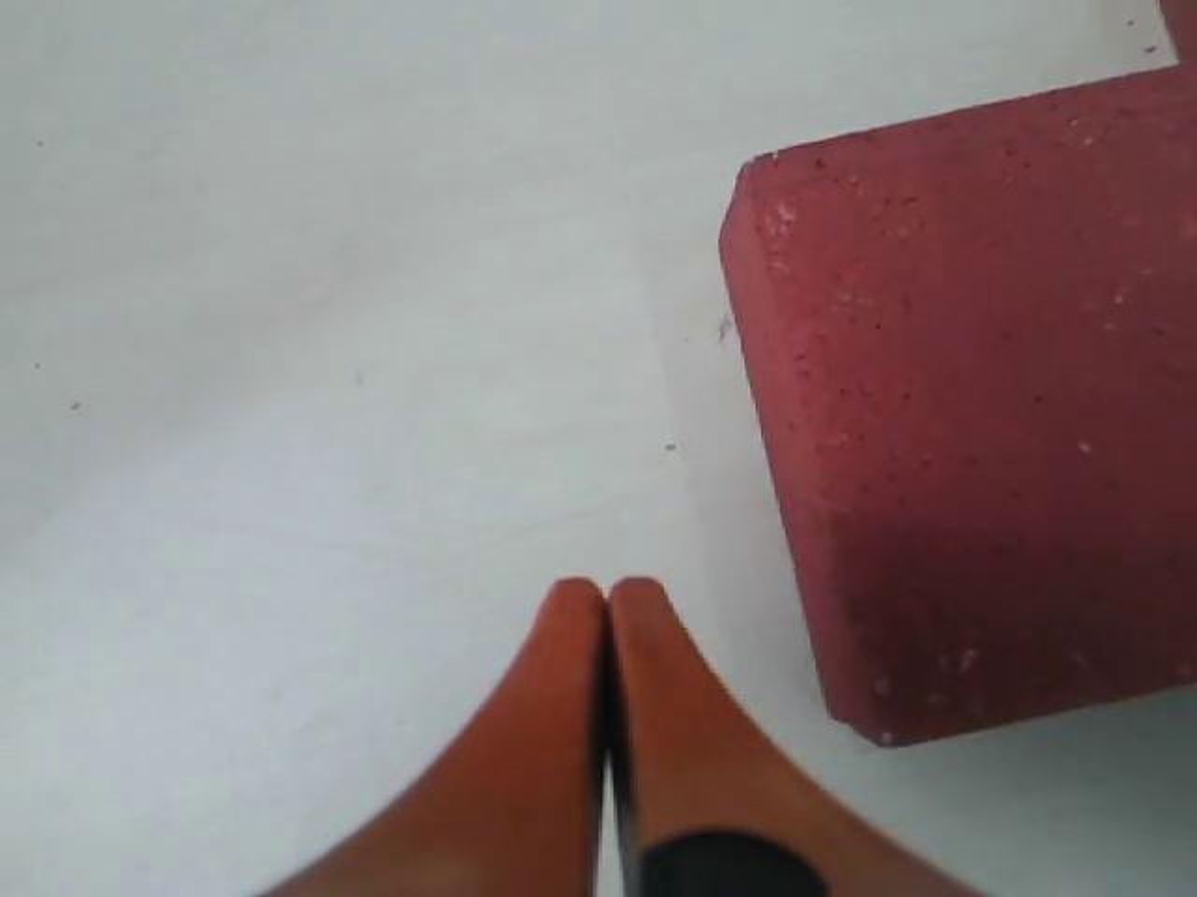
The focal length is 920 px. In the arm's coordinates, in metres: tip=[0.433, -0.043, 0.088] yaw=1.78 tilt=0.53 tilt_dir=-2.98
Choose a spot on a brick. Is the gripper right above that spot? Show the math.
Brick: at (962, 288)
Where the gripper would land: (588, 610)
Gap right in the picture ≈ 0.072 m
Gap up in the picture ≈ 0.065 m
Picture right, in the arm's axes = (cos(yaw), sin(yaw)) = (cos(1.78), sin(1.78)) = (-0.208, 0.978)
Picture up, in the arm's axes = (-sin(yaw), cos(yaw)) = (-0.978, -0.208)
Move = gap right × picture right + gap up × picture up = 0.072 × (-0.208, 0.978) + 0.065 × (-0.978, -0.208) = (-0.079, 0.057) m
New position = tip + move = (0.433, -0.043) + (-0.079, 0.057) = (0.354, 0.014) m
Distance to move = √((-0.079)² + 0.057²) = 0.097 m
Lined up (within 0.02 m)? 0.097 ≥ 0.02, so no
